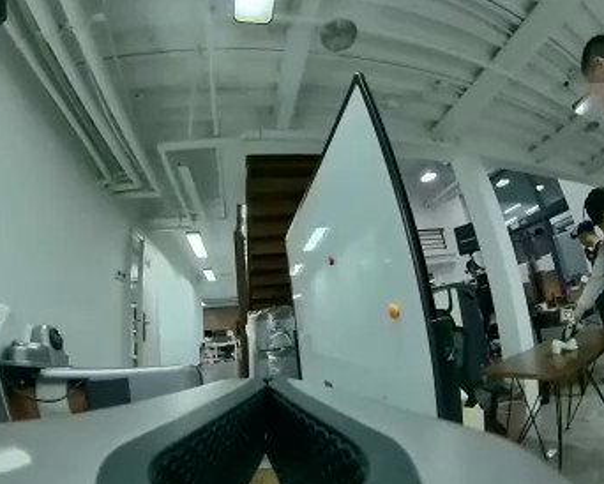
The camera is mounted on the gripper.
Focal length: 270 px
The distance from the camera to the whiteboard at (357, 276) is 713mm.
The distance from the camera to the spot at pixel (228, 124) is 2254mm.
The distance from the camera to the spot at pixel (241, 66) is 1720mm.
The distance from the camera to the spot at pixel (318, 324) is 1106mm.
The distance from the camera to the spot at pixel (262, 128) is 2246mm.
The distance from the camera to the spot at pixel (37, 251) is 1279mm.
